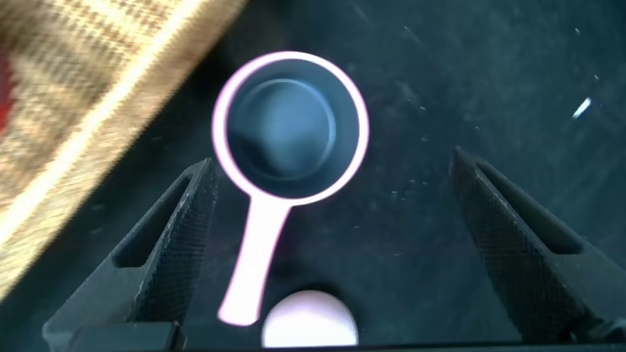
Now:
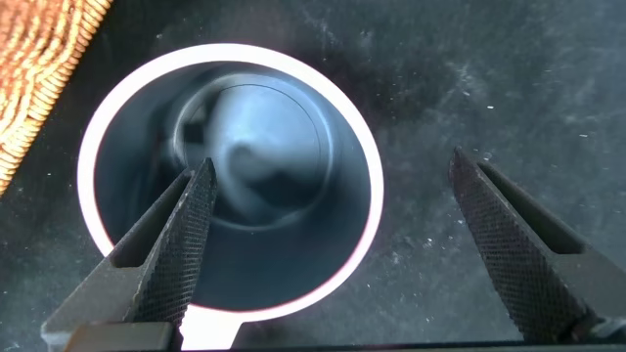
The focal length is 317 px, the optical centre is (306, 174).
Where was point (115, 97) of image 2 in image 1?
[244, 76]
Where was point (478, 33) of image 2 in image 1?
[411, 68]
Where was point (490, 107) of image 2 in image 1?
[422, 107]
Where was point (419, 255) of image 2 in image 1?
[389, 202]
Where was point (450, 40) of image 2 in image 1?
[396, 71]
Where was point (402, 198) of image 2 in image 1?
[376, 162]
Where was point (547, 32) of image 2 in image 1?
[448, 69]
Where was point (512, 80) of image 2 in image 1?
[432, 94]
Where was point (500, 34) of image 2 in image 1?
[423, 69]
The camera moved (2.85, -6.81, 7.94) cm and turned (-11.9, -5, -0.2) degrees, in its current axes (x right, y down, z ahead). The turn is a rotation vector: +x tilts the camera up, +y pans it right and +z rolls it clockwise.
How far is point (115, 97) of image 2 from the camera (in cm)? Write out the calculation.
Same point in image 1: (244, 76)
Lens distortion: small
Without the rotation = (244, 76) rotated by (11.9, 5, 0.2) degrees = (269, 0)
Shift in x = 269 − 115 = 154 px
Pixels from centre = 269 − 306 = -37 px
Depth = (focal length × move right − pixels from centre × move ahead) ÷ shift = (317 × 2.85 − (-37) × 7.94) ÷ 154 = (903.45 − (-293.78)) ÷ 154 = 1197.23 ÷ 154 = 7.8 cm
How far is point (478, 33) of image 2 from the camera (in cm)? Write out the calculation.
Same point in image 1: (411, 68)
Lens distortion: small
Without the rotation = (411, 68) rotated by (11.9, 5, 0.2) degrees = (456, -17)
Shift in y = -17 − 33 = -50 px
Pixels from centre = -17 − 174 = -191 px
Depth = (focal length × move down − pixels from centre × move ahead) ÷ shift = (317 × (-6.81) − (-191) × 7.94) ÷ (-50) = (-2158.77 − (-1516.54)) ÷ (-50) = -642.23 ÷ (-50) = 12.8 cm
